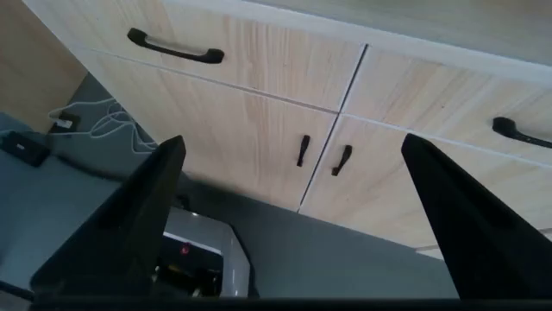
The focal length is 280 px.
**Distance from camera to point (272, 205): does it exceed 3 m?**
nope

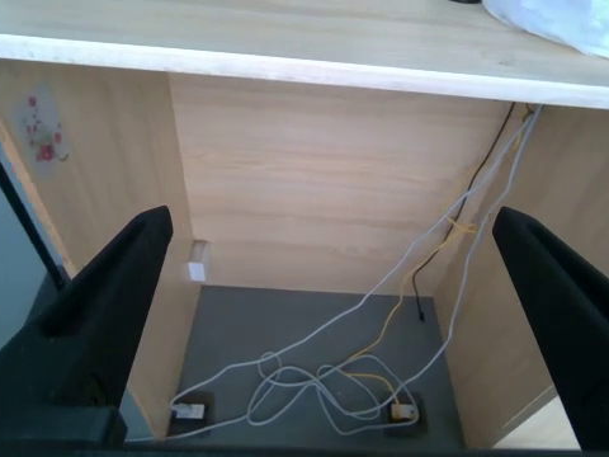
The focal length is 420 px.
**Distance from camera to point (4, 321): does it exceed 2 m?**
nope

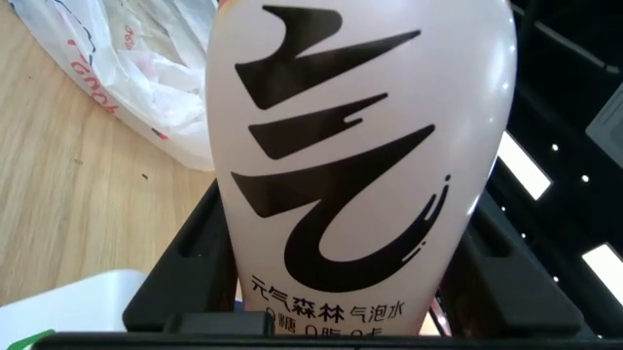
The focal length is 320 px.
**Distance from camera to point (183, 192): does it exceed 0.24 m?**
yep

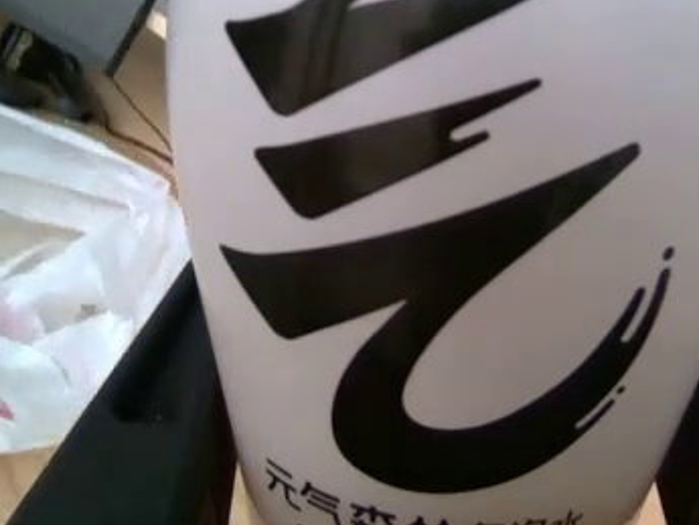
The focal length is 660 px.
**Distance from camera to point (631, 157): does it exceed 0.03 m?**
yep

